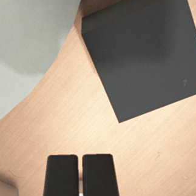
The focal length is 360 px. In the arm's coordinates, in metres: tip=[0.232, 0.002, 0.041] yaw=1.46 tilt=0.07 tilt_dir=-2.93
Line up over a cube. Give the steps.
Cube: pixel (147, 51)
Going straight down, the gripper lands at: (82, 83)
Error right in the picture ≈ 0.028 m
Error up in the picture ≈ 0.029 m
Picture right, in the arm's axes = (cos(yaw), sin(yaw)) = (cos(1.46), sin(1.46)) = (0.111, 0.994)
Picture up, in the arm's axes = (-sin(yaw), cos(yaw)) = (-0.994, 0.111)
Move = error right · picture right + error up · picture up = 0.028 · (0.111, 0.994) + 0.029 · (-0.994, 0.111) = (-0.026, 0.031) m
Target = tip + move = (0.232, 0.002) + (-0.026, 0.031) = (0.206, 0.033) m
Distance to move = √((-0.026)² + 0.031²) = 0.040 m
Lined up already (within 0.02 m)? 0.040 ≥ 0.02, so no
